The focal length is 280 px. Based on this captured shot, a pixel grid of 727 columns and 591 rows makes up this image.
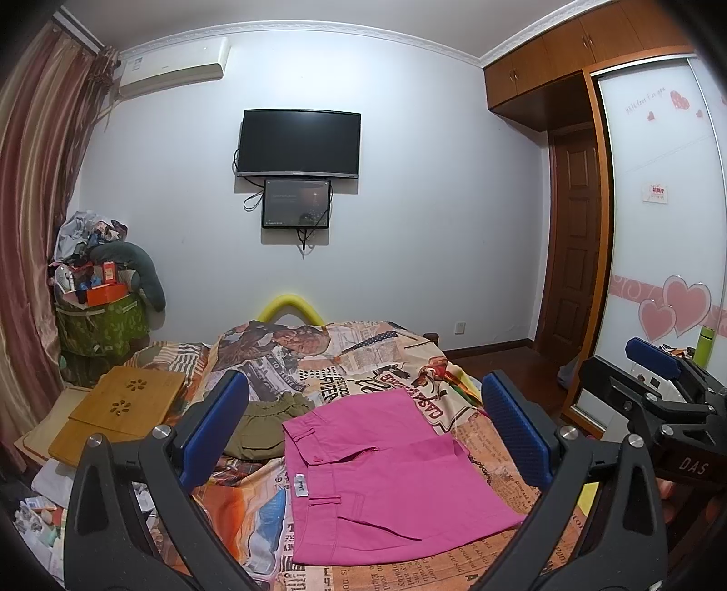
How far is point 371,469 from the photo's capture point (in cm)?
40.4

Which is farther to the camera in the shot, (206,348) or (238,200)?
(238,200)

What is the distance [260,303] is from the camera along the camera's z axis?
5.452 ft

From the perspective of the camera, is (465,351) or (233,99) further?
(465,351)

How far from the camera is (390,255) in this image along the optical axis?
1.815 m

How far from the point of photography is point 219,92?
50.44 inches

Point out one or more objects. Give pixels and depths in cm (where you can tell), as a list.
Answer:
- olive garment (268, 428): 55.8 cm
- wooden board (123, 405)
- pink pants (386, 478): 37.8 cm
- bed (409, 364): 84.3 cm

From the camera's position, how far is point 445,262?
6.344 ft

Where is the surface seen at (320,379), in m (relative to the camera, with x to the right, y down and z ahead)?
(-0.134, 0.261, 0.819)

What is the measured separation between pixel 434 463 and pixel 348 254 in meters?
1.439

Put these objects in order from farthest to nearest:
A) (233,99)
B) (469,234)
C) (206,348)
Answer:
(469,234)
(233,99)
(206,348)

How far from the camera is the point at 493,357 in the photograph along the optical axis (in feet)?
7.147

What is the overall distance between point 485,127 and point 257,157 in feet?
5.564

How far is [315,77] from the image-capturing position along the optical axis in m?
1.409

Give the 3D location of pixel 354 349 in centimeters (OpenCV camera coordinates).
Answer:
(-3.3, 18.7, 92.7)

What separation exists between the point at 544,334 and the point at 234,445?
2.523m

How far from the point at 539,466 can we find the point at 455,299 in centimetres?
206.2

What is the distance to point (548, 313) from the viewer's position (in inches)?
82.87
